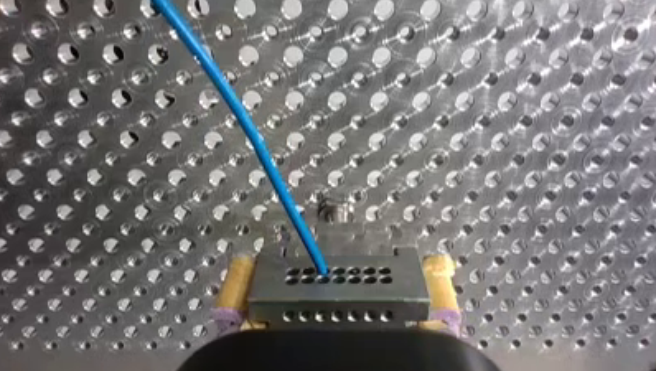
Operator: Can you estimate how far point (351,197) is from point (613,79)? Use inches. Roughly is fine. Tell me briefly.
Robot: About 5 inches, straight-line.
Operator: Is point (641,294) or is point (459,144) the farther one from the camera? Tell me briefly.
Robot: I think point (641,294).
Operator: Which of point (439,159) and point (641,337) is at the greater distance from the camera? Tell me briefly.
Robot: Point (641,337) lies farther out.
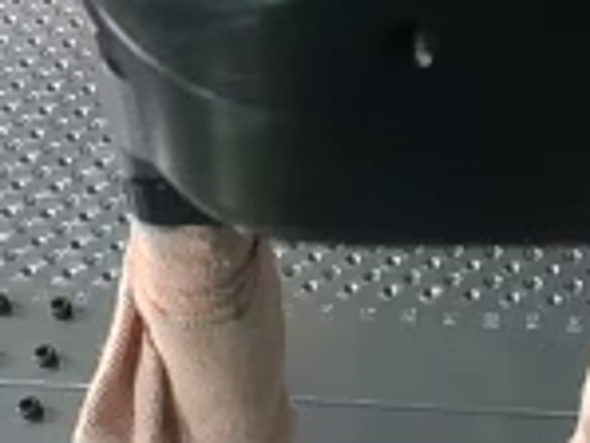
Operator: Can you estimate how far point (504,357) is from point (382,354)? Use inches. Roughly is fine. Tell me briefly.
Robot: About 2 inches, straight-line.
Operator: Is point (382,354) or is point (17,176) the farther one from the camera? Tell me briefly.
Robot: I think point (17,176).
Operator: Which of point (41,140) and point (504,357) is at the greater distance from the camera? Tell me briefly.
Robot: Point (41,140) lies farther out.
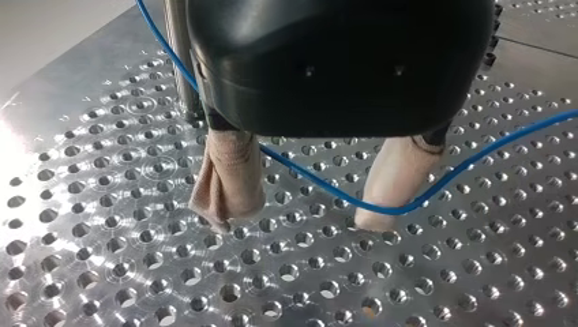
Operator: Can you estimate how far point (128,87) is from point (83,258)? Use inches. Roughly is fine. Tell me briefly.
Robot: About 5 inches, straight-line.
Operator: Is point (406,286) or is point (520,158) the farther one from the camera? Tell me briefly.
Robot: I think point (520,158).
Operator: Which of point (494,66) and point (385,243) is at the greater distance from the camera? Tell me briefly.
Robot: Point (494,66) lies farther out.
